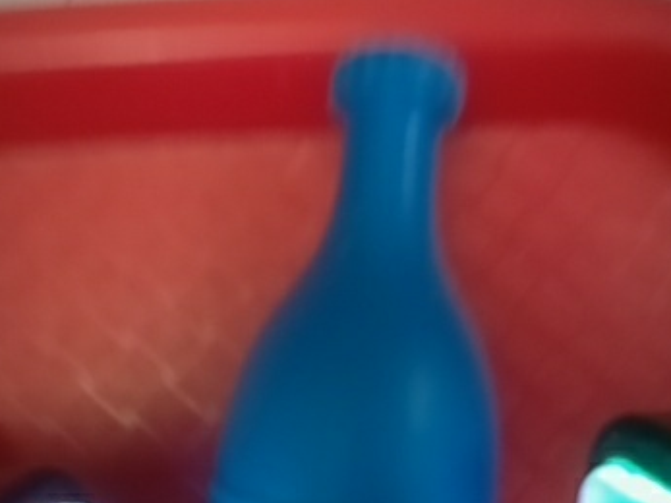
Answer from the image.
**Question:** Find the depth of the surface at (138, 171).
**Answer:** About 0.096 m

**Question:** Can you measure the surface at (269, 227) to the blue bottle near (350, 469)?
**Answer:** About 0.041 m

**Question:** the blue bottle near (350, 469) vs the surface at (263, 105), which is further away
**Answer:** The surface at (263, 105)

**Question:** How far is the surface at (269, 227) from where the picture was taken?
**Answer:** About 0.096 m

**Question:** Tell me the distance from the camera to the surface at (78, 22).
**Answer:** About 0.086 m

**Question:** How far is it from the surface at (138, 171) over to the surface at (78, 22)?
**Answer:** About 0.022 m

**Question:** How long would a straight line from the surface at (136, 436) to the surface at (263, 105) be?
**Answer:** About 0.051 m

